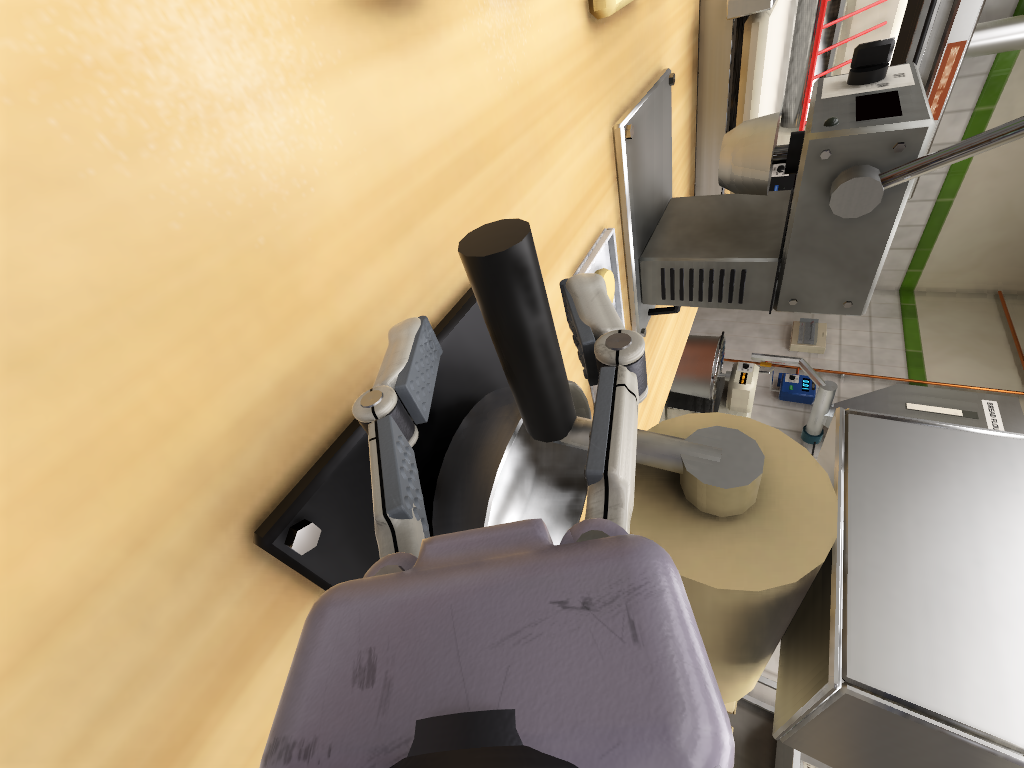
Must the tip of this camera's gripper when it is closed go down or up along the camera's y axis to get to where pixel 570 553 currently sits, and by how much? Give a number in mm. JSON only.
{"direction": "down", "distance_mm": 36}

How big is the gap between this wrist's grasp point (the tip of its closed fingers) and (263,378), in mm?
98

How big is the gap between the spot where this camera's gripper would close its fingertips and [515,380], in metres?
0.034

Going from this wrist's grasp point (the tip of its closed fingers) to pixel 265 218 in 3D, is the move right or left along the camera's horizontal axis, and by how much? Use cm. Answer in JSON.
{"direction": "left", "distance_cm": 8.6}

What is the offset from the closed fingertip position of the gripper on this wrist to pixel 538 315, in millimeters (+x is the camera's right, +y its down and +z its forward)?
(13, -10, 12)

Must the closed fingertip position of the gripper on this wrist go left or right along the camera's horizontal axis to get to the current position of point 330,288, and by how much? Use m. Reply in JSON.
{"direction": "left", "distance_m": 0.074}

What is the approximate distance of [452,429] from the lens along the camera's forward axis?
249 mm

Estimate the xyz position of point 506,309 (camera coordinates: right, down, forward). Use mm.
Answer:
(-2, -24, 136)

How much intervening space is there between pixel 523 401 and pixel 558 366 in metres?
0.021

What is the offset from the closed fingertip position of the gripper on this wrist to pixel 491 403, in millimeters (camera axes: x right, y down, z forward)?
(-7, 24, 101)

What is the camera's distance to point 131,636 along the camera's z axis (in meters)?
0.138

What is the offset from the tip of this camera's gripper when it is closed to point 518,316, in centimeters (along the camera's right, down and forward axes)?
(0.6, -0.9, 0.9)

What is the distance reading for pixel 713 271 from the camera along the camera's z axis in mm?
485

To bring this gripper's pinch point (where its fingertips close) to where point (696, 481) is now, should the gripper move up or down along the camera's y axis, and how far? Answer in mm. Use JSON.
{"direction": "down", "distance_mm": 48}

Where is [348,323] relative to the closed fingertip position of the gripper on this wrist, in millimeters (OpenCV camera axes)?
(-70, -14, 62)

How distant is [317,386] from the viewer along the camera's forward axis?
0.597ft

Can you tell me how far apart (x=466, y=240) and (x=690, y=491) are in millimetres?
123

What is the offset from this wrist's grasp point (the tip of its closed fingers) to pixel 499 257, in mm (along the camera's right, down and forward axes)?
(1, -24, -5)

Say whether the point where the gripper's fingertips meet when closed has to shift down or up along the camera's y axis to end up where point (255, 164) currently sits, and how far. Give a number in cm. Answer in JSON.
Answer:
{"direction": "up", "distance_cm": 6.4}
